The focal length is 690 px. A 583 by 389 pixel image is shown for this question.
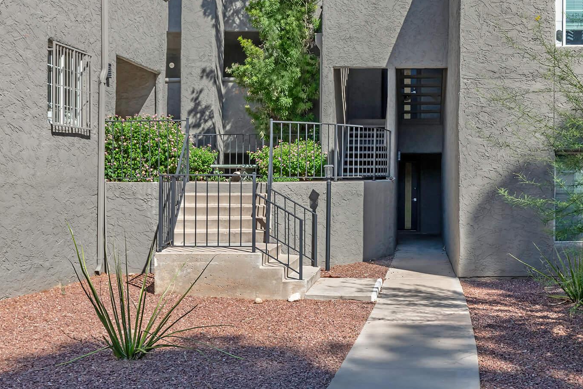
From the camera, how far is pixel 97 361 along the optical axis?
251 inches

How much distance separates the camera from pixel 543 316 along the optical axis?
8.10 m

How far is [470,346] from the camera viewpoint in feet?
22.6

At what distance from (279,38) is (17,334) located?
9572 mm

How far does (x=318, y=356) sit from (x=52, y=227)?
5057 millimetres

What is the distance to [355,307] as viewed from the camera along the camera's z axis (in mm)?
8915

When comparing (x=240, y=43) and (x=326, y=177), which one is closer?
(x=326, y=177)

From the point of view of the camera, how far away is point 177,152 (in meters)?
11.8

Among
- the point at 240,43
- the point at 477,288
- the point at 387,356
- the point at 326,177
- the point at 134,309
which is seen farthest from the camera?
the point at 240,43

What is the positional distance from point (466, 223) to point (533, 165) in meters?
1.39

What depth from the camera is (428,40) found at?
13302mm

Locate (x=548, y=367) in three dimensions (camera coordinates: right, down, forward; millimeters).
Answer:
(2269, 1523, 6090)

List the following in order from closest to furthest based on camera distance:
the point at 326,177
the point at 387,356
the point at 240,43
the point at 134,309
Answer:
the point at 387,356
the point at 134,309
the point at 326,177
the point at 240,43

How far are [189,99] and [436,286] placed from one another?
845 cm

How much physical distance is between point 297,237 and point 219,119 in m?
5.81

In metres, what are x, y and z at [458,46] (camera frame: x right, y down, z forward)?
(2.72, -2.40, 11.04)

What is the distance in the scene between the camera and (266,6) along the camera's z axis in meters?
15.3

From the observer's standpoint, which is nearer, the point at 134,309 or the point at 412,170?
the point at 134,309

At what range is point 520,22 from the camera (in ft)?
34.8

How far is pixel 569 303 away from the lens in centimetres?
866

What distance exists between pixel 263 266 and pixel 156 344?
2917 mm

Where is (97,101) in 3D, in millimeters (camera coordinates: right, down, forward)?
(-3169, -1522, 11346)

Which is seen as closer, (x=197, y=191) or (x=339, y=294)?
(x=339, y=294)
